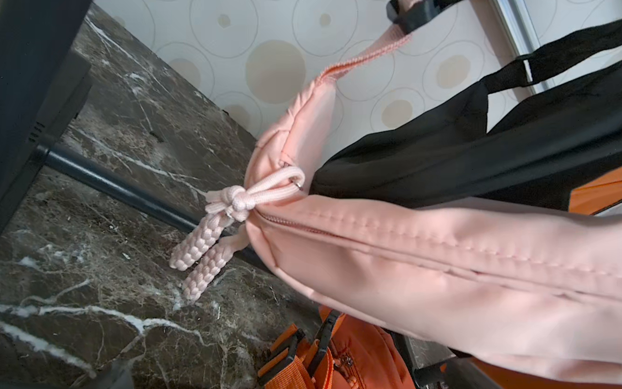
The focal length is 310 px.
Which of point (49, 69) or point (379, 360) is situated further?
point (379, 360)

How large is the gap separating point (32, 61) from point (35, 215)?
0.553 ft

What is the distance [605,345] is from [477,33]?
1.774 feet

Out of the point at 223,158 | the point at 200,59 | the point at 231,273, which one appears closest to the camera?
the point at 231,273

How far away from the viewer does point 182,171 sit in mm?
376

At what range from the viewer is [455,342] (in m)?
0.145

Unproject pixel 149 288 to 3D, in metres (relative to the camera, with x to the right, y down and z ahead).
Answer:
(-0.143, 0.077, 0.265)

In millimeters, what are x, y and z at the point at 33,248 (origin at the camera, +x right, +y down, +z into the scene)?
(-201, 37, 211)

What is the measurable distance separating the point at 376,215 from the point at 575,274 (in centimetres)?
7.6

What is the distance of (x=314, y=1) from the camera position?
0.487 meters

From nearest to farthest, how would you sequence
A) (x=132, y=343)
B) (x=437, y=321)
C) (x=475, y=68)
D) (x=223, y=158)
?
(x=437, y=321)
(x=132, y=343)
(x=223, y=158)
(x=475, y=68)

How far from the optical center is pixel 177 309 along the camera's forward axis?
0.277 meters

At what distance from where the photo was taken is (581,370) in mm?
143

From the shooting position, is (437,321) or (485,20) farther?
(485,20)

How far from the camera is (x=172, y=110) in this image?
1.390ft

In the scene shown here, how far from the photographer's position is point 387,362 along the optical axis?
0.396m

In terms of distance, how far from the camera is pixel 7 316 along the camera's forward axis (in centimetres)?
18.1

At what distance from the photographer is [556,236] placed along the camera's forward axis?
5.31 inches

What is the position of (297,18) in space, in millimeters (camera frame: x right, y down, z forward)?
(-24, -258, 499)

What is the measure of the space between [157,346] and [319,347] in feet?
0.469

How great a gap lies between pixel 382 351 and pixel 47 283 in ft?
1.174

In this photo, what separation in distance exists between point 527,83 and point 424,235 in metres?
0.261
